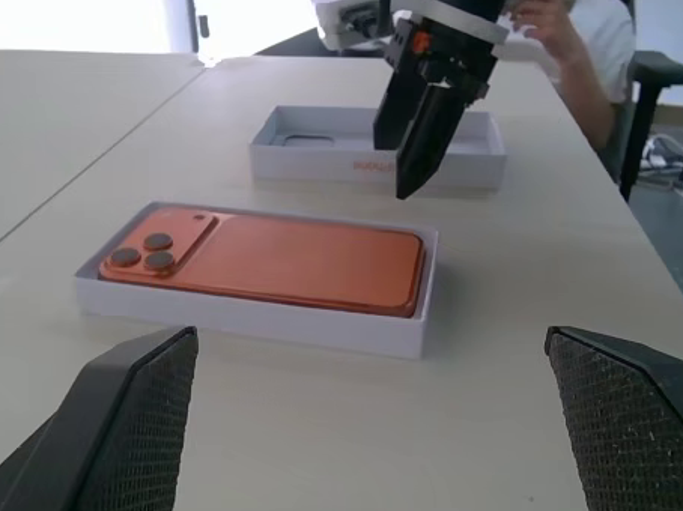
[request] From the camera, how far is the spot at <185, 114>?
[reply] about 0.579 m
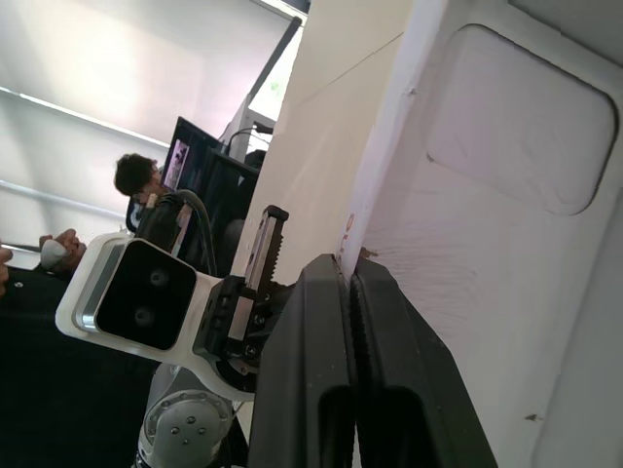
[request] From the camera, how far is the spot at <583, 72>?
[reply] about 0.133 m
